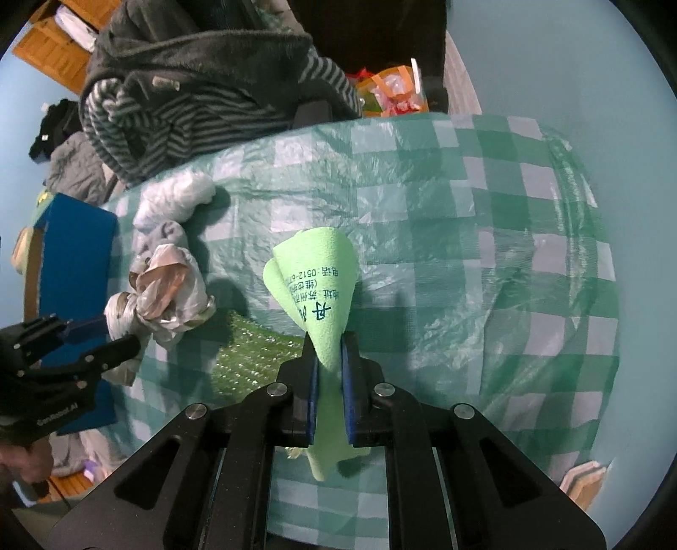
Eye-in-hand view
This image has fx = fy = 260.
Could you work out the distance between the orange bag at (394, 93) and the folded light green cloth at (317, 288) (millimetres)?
~719mm.

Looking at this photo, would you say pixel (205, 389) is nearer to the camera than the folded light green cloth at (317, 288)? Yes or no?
No.

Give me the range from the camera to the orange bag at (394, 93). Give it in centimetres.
~58.5cm.

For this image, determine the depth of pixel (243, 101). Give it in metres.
~0.344m.

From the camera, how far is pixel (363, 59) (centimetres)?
~71.2cm.

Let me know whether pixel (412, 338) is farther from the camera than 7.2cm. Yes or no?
Yes.

